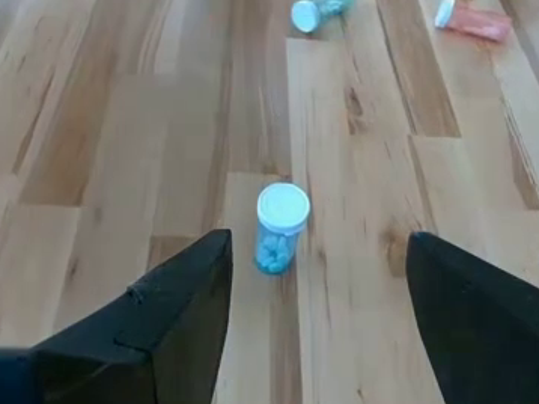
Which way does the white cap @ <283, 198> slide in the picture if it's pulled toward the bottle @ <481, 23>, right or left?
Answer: right
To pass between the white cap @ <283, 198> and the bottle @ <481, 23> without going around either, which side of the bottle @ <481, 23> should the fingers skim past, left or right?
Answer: left
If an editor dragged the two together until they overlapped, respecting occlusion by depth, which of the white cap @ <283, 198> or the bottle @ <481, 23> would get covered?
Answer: the bottle
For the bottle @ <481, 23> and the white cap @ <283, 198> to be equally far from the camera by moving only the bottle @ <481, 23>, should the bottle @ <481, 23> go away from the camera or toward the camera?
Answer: toward the camera
